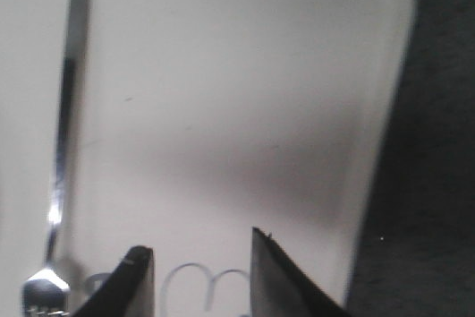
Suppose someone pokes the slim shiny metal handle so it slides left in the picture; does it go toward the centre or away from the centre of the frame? away from the centre
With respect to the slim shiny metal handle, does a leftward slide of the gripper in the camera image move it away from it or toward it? toward it
